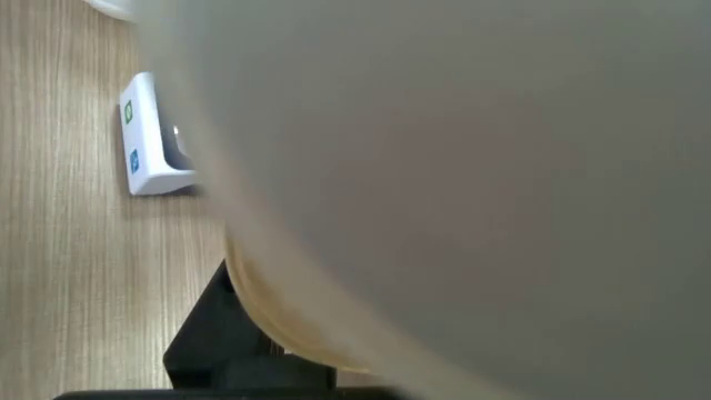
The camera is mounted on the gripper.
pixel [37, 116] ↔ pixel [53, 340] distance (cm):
17
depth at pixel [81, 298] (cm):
27
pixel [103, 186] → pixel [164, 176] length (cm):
5
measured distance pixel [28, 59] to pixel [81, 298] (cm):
20
